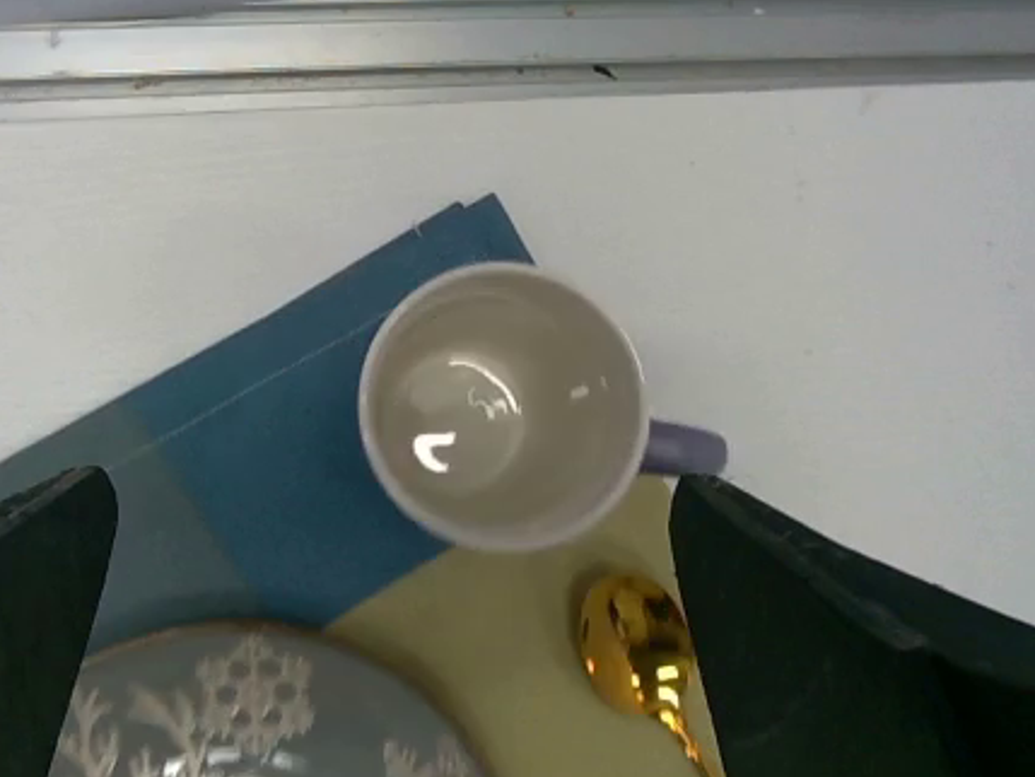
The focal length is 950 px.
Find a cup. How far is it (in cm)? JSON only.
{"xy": [503, 404], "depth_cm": 35.1}
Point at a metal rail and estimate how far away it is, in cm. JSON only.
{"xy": [437, 42], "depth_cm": 36.1}
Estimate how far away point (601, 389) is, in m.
0.269
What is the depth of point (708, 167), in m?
0.371
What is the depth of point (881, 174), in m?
0.380
